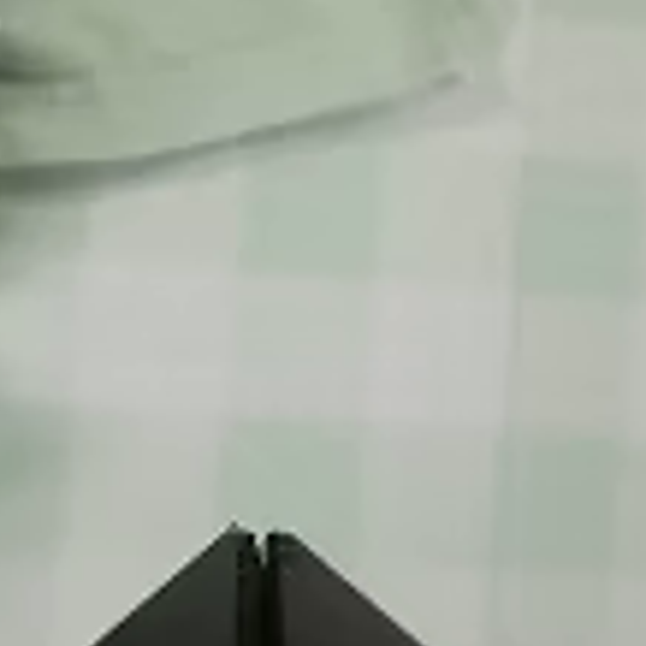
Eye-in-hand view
- Determine whether the spot at (631, 281) is located at a distance greater than 90 cm from the camera.
1) Yes 2) No
- 2
- Could you check if the spot at (157, 352) is closer to the camera than 70 cm?
1) No 2) Yes
- 2
- Along the viewing direction, how far away is the spot at (305, 405)?
1) 75.3 cm 2) 310.1 cm 3) 152.8 cm 4) 37.1 cm
- 4
- Tell me how far into the scene the spot at (245, 328) sits, measured from the camera.
1) 56.5 cm 2) 36.5 cm
- 2
- I'd like the distance from the camera to the spot at (162, 423).
1) 71.2 cm 2) 35.8 cm 3) 25.4 cm 4) 50.5 cm
- 2
- What's the depth of the spot at (80, 2) in this frame?
1) 18.9 cm 2) 34.9 cm
- 2
